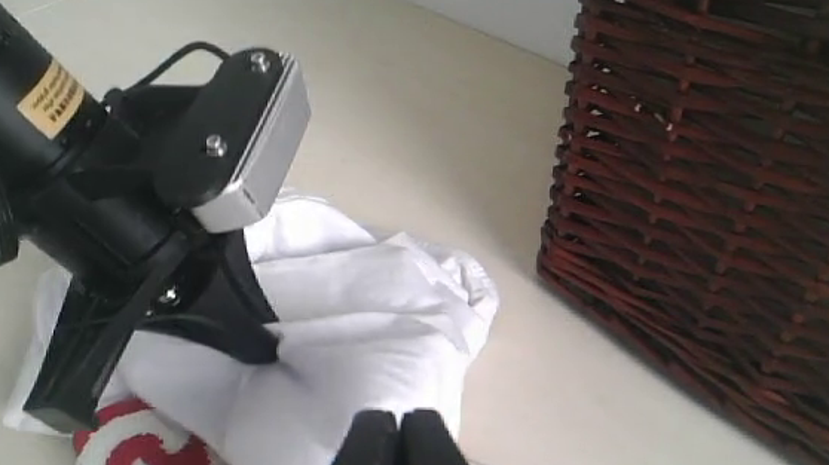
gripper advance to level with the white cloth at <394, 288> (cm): 30
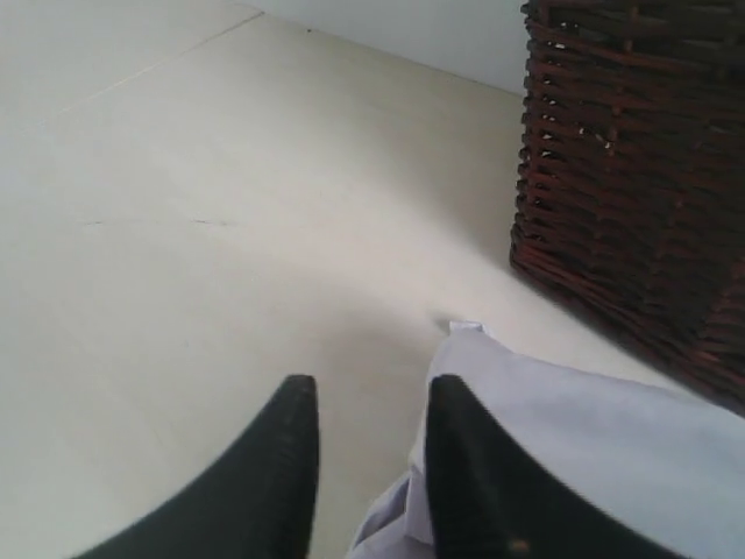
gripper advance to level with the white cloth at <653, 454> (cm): 17
